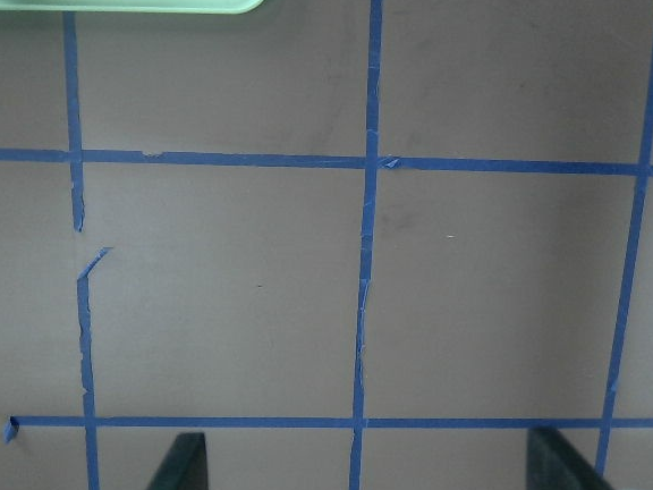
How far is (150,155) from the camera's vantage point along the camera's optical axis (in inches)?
17.27

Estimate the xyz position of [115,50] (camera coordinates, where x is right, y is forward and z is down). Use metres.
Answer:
(-0.169, 0.422, -0.156)

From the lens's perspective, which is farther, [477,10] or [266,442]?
[266,442]

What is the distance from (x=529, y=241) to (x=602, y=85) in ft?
0.469

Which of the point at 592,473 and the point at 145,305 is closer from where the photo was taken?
the point at 592,473

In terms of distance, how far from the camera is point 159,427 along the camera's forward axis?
1.588 ft

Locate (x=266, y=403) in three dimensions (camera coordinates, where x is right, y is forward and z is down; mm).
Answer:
(-55, 485, 147)

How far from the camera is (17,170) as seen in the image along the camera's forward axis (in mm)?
435

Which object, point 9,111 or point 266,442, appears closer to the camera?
point 9,111

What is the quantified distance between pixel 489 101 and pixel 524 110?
32 mm

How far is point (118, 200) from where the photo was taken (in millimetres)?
444

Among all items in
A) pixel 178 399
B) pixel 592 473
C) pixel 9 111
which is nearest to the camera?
pixel 592 473

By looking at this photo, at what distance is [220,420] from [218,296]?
11.9cm

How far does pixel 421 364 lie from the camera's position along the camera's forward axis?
48.6cm

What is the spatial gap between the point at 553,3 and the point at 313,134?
0.223 meters

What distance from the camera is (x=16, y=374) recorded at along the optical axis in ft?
1.535

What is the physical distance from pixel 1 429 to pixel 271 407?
0.248 meters

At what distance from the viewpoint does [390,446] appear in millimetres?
500

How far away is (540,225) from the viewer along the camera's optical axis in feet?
1.533

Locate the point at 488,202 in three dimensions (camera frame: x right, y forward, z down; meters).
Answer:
(0.141, 0.461, -0.037)

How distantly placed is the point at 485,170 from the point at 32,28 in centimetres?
38.7

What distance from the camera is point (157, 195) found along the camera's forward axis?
1.460ft

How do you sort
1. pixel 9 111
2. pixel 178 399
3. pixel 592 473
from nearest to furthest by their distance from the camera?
1. pixel 592 473
2. pixel 9 111
3. pixel 178 399
